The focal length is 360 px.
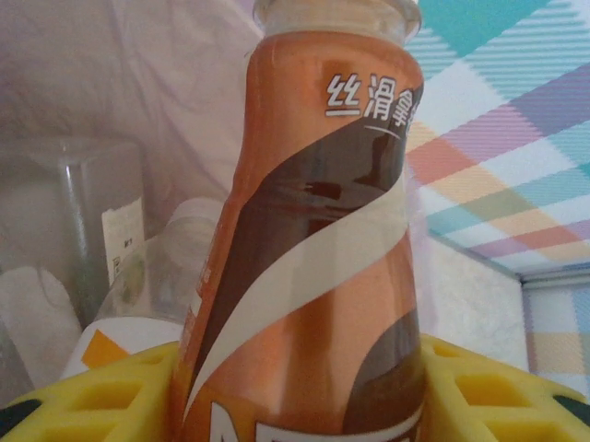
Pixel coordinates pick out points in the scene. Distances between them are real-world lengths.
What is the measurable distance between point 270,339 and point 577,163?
22.80 inches

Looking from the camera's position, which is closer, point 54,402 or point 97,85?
point 54,402

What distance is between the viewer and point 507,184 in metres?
0.543

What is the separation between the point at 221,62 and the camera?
15.3 centimetres

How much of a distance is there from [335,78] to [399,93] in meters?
0.013

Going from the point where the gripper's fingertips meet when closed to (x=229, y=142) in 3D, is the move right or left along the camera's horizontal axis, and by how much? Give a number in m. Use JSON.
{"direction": "left", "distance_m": 0.031}

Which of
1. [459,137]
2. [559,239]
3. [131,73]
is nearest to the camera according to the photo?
[131,73]

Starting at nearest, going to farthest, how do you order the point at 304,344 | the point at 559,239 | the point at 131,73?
1. the point at 304,344
2. the point at 131,73
3. the point at 559,239

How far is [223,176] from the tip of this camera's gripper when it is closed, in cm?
12.6

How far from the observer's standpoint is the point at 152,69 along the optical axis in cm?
16.8

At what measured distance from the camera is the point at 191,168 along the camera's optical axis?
0.679ft

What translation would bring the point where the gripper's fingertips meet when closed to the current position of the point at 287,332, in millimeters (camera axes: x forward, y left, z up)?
(-34, 1, 17)

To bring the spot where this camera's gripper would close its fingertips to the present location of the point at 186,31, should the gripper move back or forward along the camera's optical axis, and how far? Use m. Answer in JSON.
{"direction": "forward", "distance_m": 0.055}

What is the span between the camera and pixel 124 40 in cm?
15.7

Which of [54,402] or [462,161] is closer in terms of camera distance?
[54,402]

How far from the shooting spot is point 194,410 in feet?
0.206

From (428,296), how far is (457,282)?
104 mm

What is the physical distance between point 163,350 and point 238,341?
3.1 centimetres

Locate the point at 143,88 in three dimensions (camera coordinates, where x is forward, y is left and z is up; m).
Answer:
(0.179, 0.073, 0.066)

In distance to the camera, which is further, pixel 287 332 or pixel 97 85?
pixel 97 85

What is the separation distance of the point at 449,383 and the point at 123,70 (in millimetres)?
183

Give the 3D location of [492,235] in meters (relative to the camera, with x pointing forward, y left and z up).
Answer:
(0.706, -0.399, -0.026)

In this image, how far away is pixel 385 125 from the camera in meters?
0.068

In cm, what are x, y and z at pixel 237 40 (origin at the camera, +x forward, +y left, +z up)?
(14.4, 2.1, 7.3)

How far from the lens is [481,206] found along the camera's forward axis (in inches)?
24.11

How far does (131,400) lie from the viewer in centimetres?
6.6
